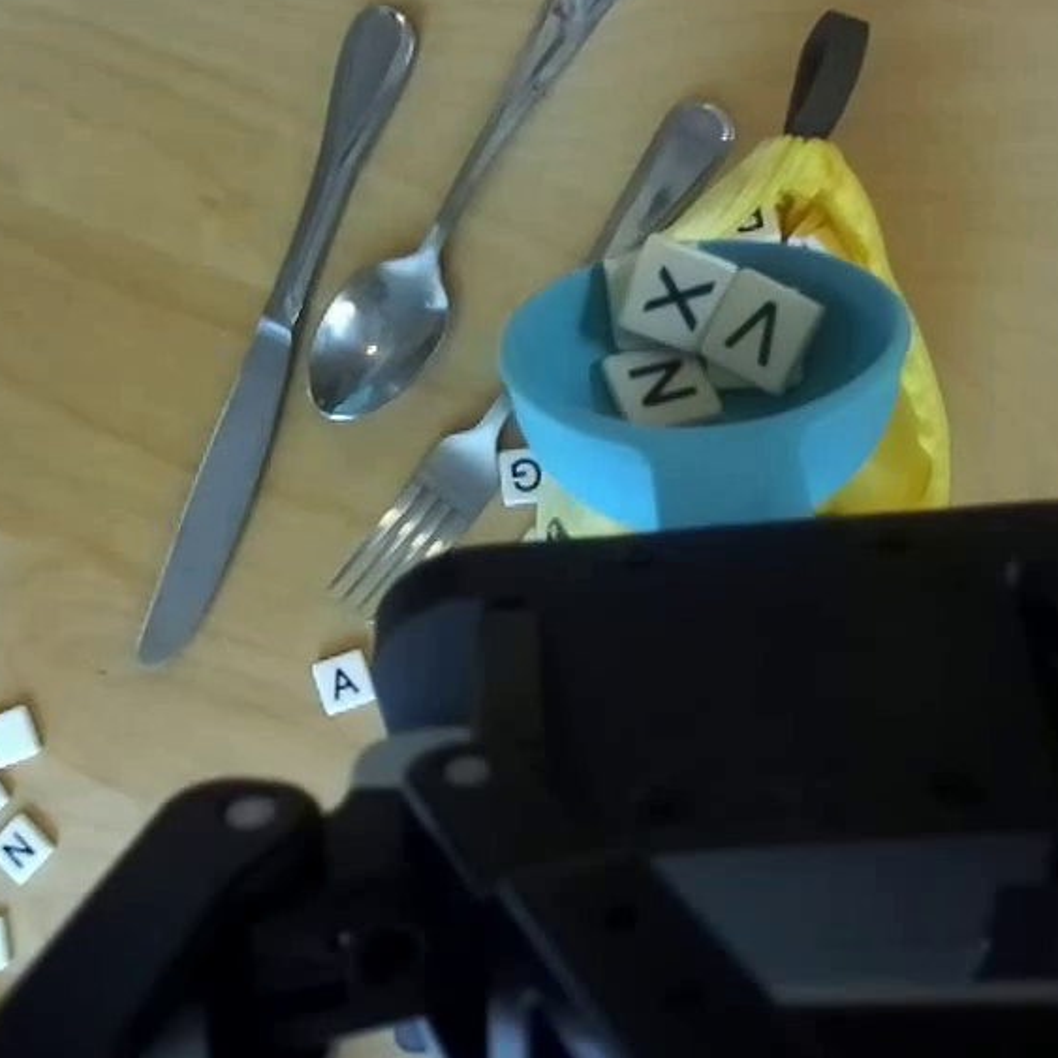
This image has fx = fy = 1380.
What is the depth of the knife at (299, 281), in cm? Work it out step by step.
Actual size ≈ 24.5 cm
Endpoints: (170, 659), (393, 8)
Size in pixels = √((393 - 170)² + (659 - 8)²) = 688 px
Distance = focal length × actual size / size in pixels = 1380 × 24.5 / 688 = 49.1 cm
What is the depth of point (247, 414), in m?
0.496
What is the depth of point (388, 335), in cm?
47.4
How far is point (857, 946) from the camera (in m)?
0.135
